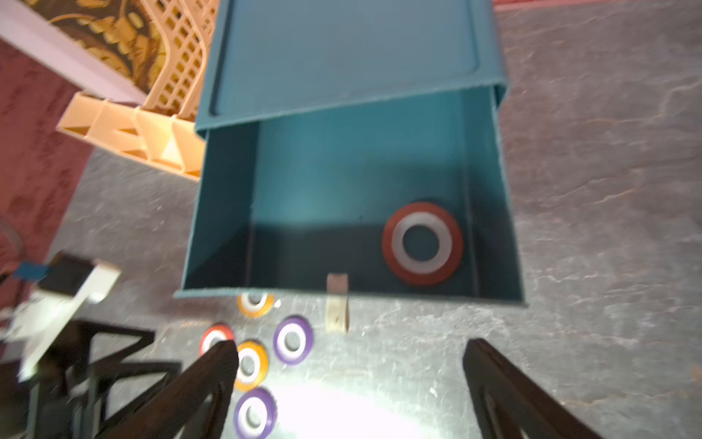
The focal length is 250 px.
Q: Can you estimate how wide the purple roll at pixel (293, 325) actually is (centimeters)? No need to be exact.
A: Approximately 5 cm.
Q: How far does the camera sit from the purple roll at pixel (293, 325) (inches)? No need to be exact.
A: About 13 in from the camera.
